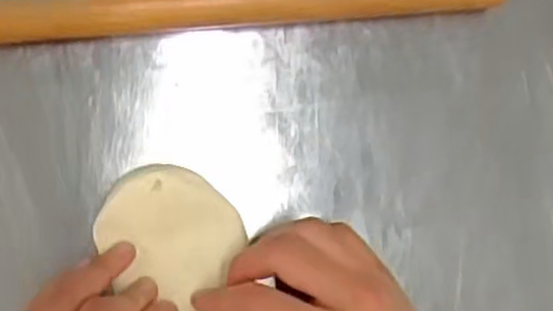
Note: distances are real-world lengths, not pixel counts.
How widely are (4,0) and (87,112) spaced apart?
7.3cm

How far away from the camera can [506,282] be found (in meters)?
0.469

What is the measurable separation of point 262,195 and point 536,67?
18.5 centimetres

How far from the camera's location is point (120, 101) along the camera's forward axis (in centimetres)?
42.3

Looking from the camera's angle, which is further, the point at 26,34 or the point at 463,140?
the point at 463,140

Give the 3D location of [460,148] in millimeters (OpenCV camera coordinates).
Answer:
(109, -4, 467)

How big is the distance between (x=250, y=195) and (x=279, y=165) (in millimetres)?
24

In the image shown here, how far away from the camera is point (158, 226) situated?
0.417 meters

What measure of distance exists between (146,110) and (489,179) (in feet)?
0.683

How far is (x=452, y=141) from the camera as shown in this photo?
46.6cm

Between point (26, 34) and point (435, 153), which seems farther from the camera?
point (435, 153)

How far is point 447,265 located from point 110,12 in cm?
24.3

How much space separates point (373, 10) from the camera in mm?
447

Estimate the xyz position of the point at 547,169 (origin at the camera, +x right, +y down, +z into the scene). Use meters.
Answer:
(0.163, 0.009, 0.475)

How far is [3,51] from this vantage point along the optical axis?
1.344 ft

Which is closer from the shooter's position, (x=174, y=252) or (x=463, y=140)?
(x=174, y=252)

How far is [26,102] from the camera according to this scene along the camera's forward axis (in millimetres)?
413

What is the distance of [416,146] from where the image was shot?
462 mm

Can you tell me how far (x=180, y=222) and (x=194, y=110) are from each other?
64 millimetres

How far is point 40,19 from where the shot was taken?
40.7cm

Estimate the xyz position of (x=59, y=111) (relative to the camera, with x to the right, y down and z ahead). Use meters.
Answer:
(-0.119, -0.024, 0.416)
